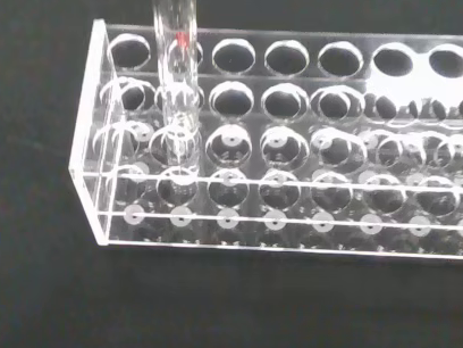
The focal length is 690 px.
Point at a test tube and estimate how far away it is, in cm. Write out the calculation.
Location: (174, 48)
Edge pixels: (158, 57), (196, 56)
Size in pixels = √((196 − 158)² + (57 − 56)²) = 38 px
True size ≈ 1.6 cm
Depth = focal length × true size / size in pixels = 690 × 1.6 / 38 = 29.1 cm
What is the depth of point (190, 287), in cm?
34.0
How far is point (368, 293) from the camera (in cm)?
33.8
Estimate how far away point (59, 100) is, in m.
0.39
